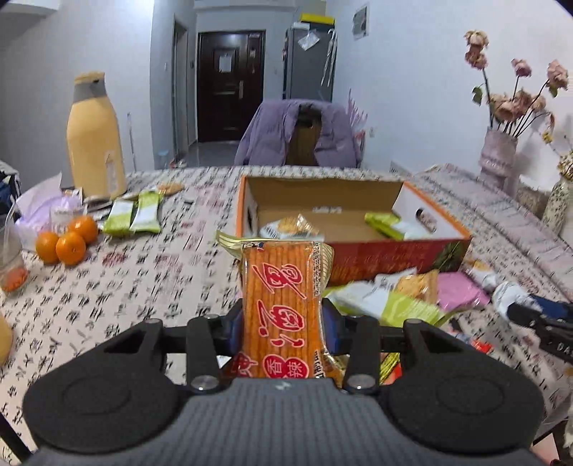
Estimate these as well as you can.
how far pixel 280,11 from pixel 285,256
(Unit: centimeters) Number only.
505.2
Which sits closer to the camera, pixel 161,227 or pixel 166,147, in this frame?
pixel 161,227
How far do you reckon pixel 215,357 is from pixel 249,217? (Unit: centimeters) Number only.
33.1
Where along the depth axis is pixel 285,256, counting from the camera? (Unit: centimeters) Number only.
14.7
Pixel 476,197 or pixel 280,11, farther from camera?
pixel 280,11
